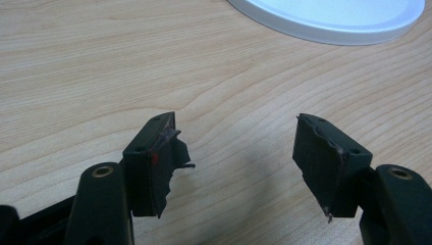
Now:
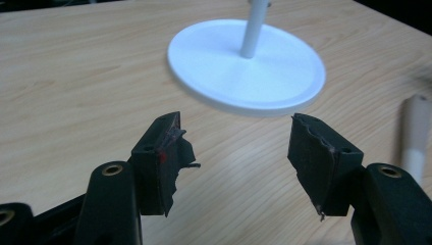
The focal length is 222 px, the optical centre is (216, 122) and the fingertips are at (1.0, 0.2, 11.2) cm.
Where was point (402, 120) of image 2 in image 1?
out of view
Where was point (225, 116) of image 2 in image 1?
[292, 41]
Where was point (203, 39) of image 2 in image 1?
out of view
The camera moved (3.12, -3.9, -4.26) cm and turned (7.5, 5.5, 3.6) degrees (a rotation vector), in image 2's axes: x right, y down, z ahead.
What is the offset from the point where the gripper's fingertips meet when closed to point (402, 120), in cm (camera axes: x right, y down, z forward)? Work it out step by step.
Same point in image 1: out of view, so can't triangulate
Estimated depth ≈ 25.9 cm
Right of the camera ≈ 22.1 cm
Down from the camera ≈ -0.2 cm
Offset = (right, down, depth) - fingertips = (22.1, -0.2, 25.9) - (1.0, 0.2, 11.2) = (21.1, -0.4, 14.7) cm
Would the fingertips close on that exact spot? no
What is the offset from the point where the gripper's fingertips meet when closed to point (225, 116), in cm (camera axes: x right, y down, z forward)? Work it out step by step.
Same point in image 1: (292, 41)
Lens distortion: small
With the camera's turn undone = (292, 41) rotated by (-7.5, -5.5, -3.6) degrees = (263, 71)
Parallax in y = 71 - 116 = -45 px
Pixels from centre = 71 - 122 = -51 px
Depth = (focal length * move down - pixels from centre * move ahead) / parallax = (222 * (-3.9) - (-51) * (-4.26)) / (-45) = (-865.8 - 217.26) / (-45) = -1083.06 / (-45) = 24.1 cm
Right of the camera = (x - centre x) * depth / focal length = (225 - 216) * 24.1 / 222 = 1.0 cm
Down from the camera = (y - centre y) * depth / focal length = (116 - 122) * 24.1 / 222 = -0.7 cm
Offset = (right, down, depth) - fingertips = (1.0, -0.7, 24.1) - (1.0, 0.2, 11.2) = (0.0, -0.9, 12.9) cm
Would the fingertips close on that exact spot? no
